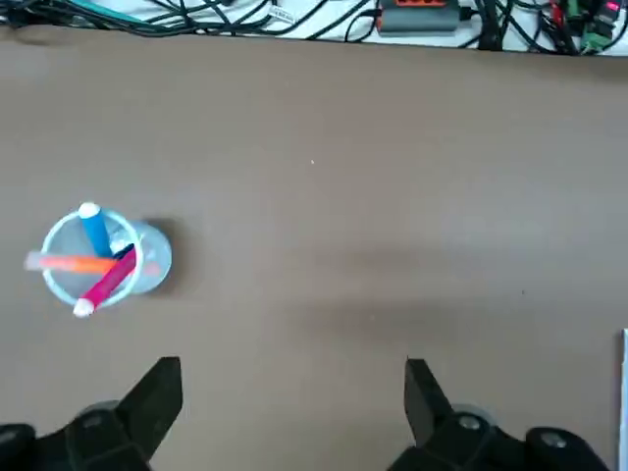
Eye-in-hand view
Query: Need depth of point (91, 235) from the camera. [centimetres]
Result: 34.5cm
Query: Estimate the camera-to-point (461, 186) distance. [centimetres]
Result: 46.5cm
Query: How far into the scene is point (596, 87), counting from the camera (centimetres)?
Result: 47.5cm
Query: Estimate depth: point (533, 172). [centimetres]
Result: 47.0cm
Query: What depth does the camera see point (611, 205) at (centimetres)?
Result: 47.7cm
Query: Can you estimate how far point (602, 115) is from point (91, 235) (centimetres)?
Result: 60.2cm
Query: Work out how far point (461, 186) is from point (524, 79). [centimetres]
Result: 15.7cm
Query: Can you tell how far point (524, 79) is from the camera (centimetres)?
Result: 47.0cm
